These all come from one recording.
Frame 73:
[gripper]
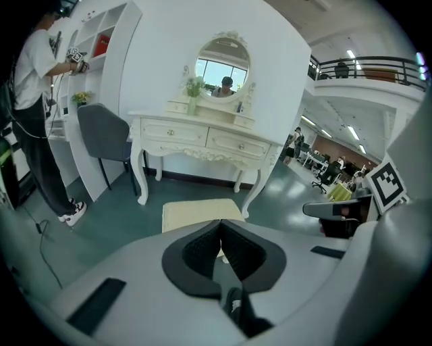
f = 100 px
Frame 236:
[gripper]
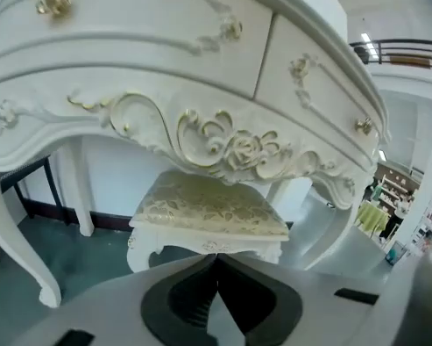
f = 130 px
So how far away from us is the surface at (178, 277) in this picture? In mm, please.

Around 63 mm

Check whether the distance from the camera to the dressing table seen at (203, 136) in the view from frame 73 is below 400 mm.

No

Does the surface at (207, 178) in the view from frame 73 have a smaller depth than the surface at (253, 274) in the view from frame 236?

No

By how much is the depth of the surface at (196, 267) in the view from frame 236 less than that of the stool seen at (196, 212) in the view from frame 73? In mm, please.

360 mm

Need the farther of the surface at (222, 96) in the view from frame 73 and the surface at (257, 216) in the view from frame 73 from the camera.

The surface at (257, 216) in the view from frame 73

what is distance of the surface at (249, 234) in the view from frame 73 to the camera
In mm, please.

Around 75 mm

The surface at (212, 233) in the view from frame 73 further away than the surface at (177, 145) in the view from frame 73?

No

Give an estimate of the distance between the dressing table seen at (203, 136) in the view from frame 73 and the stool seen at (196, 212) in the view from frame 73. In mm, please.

Around 397 mm

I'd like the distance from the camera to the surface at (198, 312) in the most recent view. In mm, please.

Around 63 mm

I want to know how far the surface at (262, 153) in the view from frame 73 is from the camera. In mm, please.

Around 613 mm

